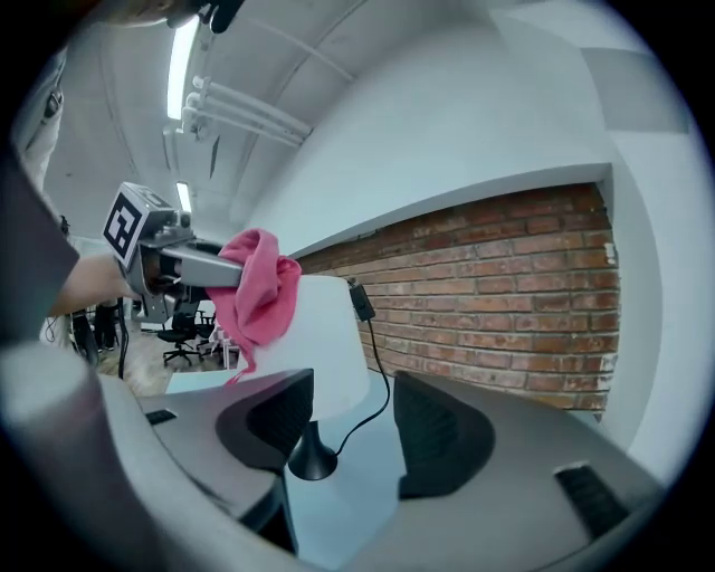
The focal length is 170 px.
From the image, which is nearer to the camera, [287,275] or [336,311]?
[287,275]

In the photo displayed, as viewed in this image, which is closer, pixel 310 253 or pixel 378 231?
pixel 378 231

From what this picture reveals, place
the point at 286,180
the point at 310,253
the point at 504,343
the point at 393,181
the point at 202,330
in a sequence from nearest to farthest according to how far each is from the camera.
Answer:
the point at 504,343, the point at 393,181, the point at 310,253, the point at 286,180, the point at 202,330

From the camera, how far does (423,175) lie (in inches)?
19.73

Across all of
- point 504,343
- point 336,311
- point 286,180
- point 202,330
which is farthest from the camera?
point 202,330

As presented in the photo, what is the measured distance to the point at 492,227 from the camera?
1.473ft

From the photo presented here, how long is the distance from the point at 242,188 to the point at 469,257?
3694 millimetres

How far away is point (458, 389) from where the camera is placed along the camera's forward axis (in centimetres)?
6.3

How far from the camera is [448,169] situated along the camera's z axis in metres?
0.438

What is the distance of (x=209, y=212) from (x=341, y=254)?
169.94 inches

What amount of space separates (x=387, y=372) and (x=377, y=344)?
5.22 inches

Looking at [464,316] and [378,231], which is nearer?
[464,316]

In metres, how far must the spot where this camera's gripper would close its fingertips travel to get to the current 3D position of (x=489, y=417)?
0.086

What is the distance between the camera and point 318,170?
106.1 centimetres

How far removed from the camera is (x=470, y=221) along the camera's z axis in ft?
1.641

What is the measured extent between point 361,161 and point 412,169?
0.346 m

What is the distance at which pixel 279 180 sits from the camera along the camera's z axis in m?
1.808

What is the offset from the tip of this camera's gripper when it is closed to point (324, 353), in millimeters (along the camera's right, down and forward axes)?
(-31, 27, 78)

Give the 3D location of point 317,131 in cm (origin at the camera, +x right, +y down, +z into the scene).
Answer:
(-37.0, -144.6, 123.4)

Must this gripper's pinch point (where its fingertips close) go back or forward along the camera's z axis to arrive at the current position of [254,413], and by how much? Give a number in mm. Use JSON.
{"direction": "back", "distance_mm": 60}

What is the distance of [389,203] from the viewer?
600 mm

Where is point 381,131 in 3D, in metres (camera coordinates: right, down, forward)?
(0.122, -0.766, 0.661)

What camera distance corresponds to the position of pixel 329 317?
0.200 metres

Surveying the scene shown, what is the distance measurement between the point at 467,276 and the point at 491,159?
376 millimetres

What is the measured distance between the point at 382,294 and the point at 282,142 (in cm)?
194.7

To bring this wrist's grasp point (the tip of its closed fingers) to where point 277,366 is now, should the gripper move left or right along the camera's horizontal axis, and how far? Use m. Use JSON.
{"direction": "left", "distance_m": 0.080}

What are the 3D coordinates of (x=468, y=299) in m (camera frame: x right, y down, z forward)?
(0.369, 0.052, 0.495)
